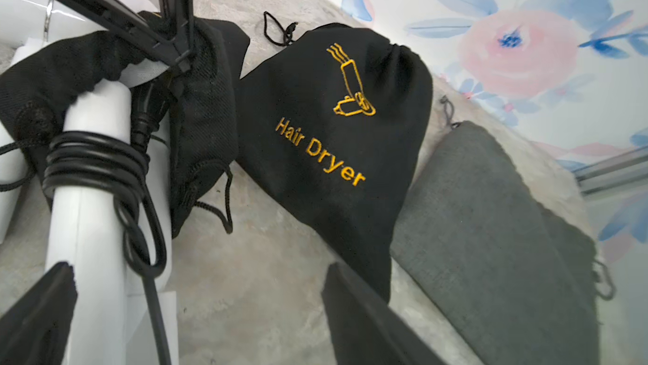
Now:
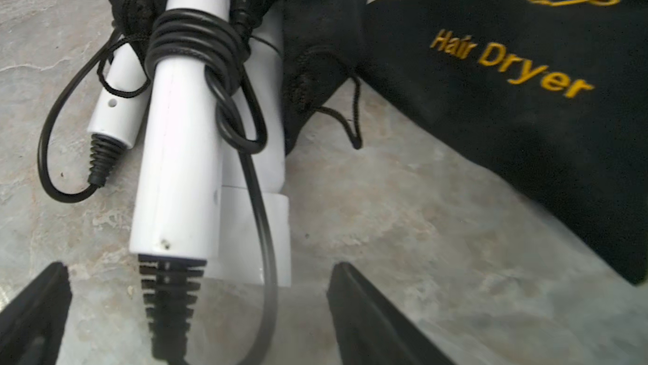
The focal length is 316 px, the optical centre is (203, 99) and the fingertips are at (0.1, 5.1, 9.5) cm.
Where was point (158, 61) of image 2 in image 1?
[62, 187]
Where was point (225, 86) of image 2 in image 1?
[133, 214]
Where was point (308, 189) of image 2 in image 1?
[186, 263]
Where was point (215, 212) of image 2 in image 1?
[124, 347]
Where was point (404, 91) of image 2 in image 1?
[258, 167]
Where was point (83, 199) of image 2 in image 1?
out of view
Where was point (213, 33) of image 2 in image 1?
[121, 162]
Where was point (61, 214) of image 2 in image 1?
out of view
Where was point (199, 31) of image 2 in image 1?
[106, 160]
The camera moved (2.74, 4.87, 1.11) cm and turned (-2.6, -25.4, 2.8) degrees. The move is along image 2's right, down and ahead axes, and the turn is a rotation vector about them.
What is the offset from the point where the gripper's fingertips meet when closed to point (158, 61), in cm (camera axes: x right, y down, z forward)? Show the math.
Same point in image 1: (62, 187)
Lens distortion: small
Without the rotation = (62, 187) rotated by (2.6, 25.4, -2.8) degrees = (215, 168)
Parallax in y = 168 − 61 = 107 px
Pixels from centre = 168 − 99 = 69 px
Depth = (focal length × move down − pixels from centre × move ahead) / parallax = (316 × 4.87 − 69 × 1.11) / 107 = (1538.92 − 76.59) / 107 = 1462.33 / 107 = 13.7 cm
Right of the camera = (x − centre x) × depth / focal length = (158 − 203) × 13.7 / 316 = -2.0 cm
Down from the camera = (y − centre y) × depth / focal length = (61 − 99) × 13.7 / 316 = -1.6 cm
From the fingertips = (right, down, depth) − fingertips = (-2.0, -1.6, 13.7) − (0.1, 5.1, 9.5) = (-2.1, -6.7, 4.2) cm
Would closing now pinch that exact spot? no
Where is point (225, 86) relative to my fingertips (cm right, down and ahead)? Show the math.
Same point in image 1: (133, 214)
Lens distortion: small, but non-square pixels can throw off triangulation
Depth by eye ≈ 13.7 cm
Right of the camera = (x − centre x) × depth / focal length = (225 − 203) × 13.7 / 316 = 1.0 cm
Down from the camera = (y − centre y) × depth / focal length = (86 − 99) × 13.7 / 316 = -0.6 cm
From the fingertips = (right, down, depth) − fingertips = (1.0, -0.6, 13.7) − (0.1, 5.1, 9.5) = (0.9, -5.7, 4.2) cm
Would closing now pinch that exact spot? no
